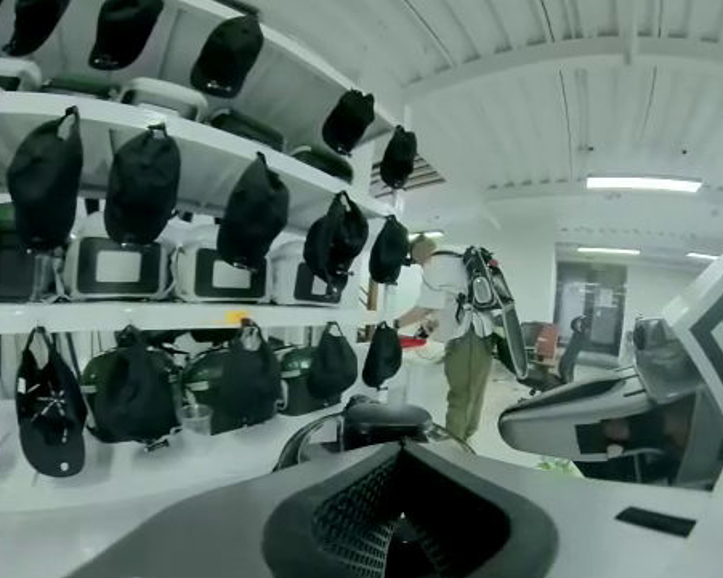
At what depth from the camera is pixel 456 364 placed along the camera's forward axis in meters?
1.33

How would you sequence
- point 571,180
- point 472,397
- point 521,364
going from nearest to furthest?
point 521,364 < point 472,397 < point 571,180

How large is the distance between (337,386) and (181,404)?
49.0 centimetres

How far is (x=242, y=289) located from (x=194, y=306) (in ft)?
0.84

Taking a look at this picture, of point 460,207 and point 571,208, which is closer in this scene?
point 571,208

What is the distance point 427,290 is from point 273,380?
3.571 ft

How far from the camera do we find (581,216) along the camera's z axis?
9.481 feet

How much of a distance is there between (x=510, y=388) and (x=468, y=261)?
2.53 meters

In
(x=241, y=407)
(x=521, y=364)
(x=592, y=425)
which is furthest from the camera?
(x=521, y=364)

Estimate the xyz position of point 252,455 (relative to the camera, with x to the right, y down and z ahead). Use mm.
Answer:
(-321, 451, 567)

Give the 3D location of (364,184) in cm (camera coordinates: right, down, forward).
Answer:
(0.8, -51.0, 116.6)

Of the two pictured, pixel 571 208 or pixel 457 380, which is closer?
pixel 457 380

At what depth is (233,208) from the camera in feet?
1.69

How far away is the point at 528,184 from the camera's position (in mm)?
2761

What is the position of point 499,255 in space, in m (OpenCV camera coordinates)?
(2.391, -0.650, 3.861)

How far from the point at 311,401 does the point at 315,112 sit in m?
1.18

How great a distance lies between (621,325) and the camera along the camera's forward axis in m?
2.92

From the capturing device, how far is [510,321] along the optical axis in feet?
3.95

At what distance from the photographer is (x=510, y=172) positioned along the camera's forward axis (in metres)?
2.63

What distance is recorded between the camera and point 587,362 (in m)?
3.24

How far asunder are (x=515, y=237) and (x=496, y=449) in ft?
11.59

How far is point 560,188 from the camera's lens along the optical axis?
8.007 feet

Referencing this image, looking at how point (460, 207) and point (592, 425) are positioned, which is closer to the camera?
point (592, 425)
